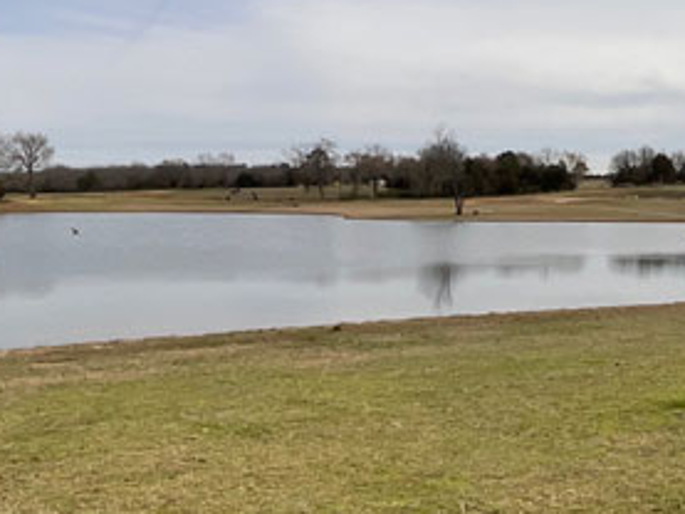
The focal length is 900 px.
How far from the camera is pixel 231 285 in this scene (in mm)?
28690

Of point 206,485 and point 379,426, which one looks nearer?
point 206,485

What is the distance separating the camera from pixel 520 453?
7.47 metres

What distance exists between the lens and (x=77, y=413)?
33.1 ft

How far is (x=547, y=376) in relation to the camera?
36.5 feet

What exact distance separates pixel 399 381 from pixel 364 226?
5641 centimetres

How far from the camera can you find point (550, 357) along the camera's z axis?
1292 cm

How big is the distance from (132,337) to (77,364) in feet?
13.7

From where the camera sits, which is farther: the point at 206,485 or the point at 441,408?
the point at 441,408

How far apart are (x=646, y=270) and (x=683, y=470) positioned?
27883 millimetres

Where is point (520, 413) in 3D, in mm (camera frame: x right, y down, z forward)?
(1838, 1616, 9045)

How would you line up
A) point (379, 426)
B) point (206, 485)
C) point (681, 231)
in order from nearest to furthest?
point (206, 485)
point (379, 426)
point (681, 231)

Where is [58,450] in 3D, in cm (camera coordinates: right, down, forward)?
(-251, 175, 834)

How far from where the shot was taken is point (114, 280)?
30.4 m

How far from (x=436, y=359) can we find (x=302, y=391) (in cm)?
308

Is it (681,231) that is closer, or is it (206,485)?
(206,485)

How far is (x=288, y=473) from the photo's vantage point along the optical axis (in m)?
7.20

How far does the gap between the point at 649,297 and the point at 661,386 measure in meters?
14.9

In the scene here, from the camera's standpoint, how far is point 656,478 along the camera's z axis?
6518 millimetres

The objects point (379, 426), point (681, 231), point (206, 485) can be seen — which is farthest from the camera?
point (681, 231)

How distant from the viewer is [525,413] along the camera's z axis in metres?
9.03

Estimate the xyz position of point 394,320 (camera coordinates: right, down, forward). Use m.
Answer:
(1.20, 1.42, 19.92)

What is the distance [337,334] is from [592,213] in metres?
65.1
